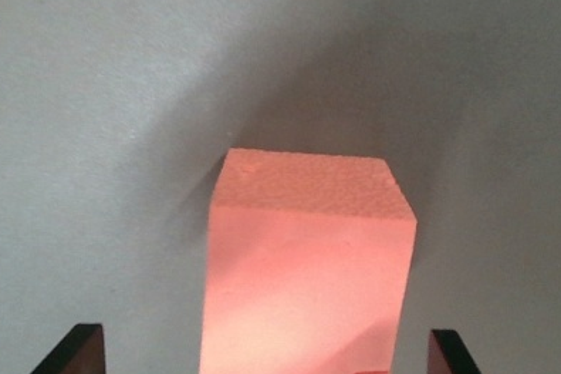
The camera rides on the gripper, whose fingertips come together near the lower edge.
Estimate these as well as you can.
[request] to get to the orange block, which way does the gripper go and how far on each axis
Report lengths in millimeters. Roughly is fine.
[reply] Right by 13 millimetres, up by 39 millimetres, back by 1 millimetre.
